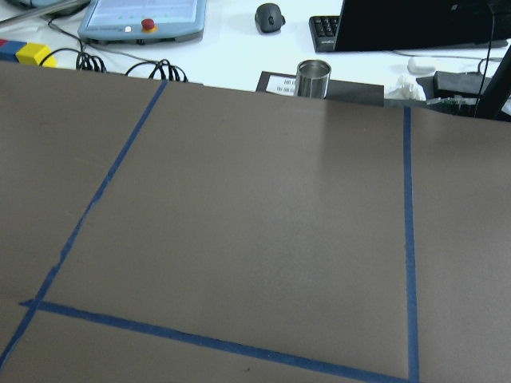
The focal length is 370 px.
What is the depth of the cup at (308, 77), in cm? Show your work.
Physical size ≈ 5.2 cm
Edges: (296, 76), (328, 80)
Apparent size = √((328 − 296)² + (80 − 76)²) = 32 px
Depth = focal length × physical size / apparent size = 370 × 5.2 / 32 = 60.1 cm
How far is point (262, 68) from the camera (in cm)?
81.3
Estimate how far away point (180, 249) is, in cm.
43.8
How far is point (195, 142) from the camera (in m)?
0.541
